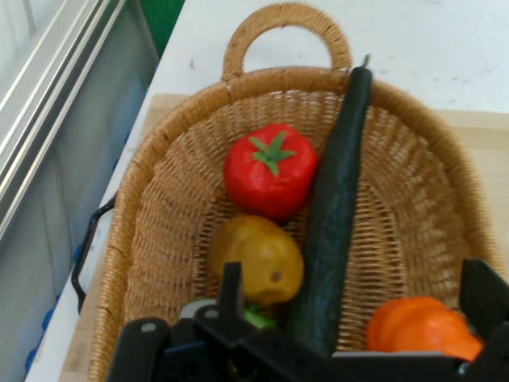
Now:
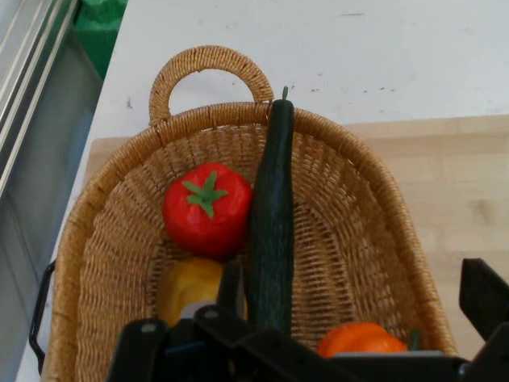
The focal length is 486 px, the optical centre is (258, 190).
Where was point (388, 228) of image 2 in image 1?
[457, 211]
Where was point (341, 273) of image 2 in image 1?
[396, 253]
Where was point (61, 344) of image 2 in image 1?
[114, 277]
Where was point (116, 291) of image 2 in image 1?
[166, 239]
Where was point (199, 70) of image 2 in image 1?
[282, 26]
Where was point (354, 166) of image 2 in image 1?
[427, 145]
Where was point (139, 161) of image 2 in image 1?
[206, 114]
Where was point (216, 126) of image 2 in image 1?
[286, 90]
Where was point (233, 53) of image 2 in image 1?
[319, 13]
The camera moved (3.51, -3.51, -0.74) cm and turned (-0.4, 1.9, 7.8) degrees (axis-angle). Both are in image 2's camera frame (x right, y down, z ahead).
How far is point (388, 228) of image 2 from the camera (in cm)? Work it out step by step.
Match in image 1: (457, 211)
Lens distortion: small
Without the rotation = (457, 211) rotated by (0.4, -1.9, -7.8) degrees = (439, 182)
Shift in x = 439 − 388 = 51 px
Pixels from centre = 439 − 258 = 181 px
Depth = (focal length × move right − pixels from centre × move ahead) / shift = (486 × 3.51 − 181 × (-0.74)) / 51 = (1705.86 − (-133.94)) / 51 = 1839.8 / 51 = 36.1 cm
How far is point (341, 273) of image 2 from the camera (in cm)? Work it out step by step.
Match in image 1: (396, 253)
Lens distortion: small
Without the rotation = (396, 253) rotated by (0.4, -1.9, -7.8) degrees = (386, 231)
Shift in x = 386 − 341 = 45 px
Pixels from centre = 386 − 258 = 128 px
Depth = (focal length × move right − pixels from centre × move ahead) / shift = (486 × 3.51 − 128 × (-0.74)) / 45 = (1705.86 − (-94.72)) / 45 = 1800.58 / 45 = 40.0 cm
